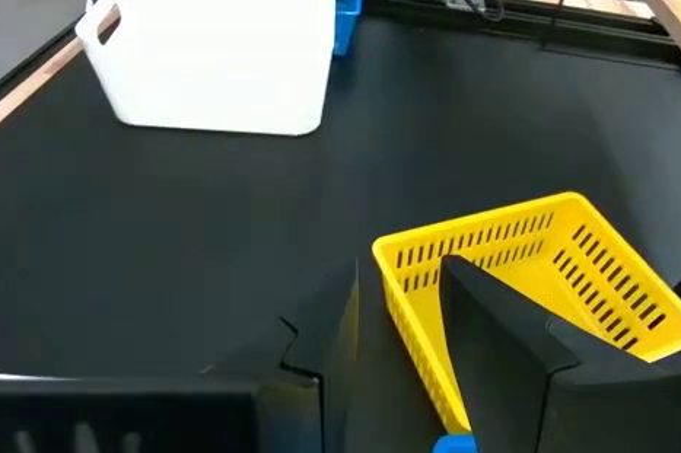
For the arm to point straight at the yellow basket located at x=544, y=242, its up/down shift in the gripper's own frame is 9 cm down.
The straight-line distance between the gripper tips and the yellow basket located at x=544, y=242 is 25 cm.
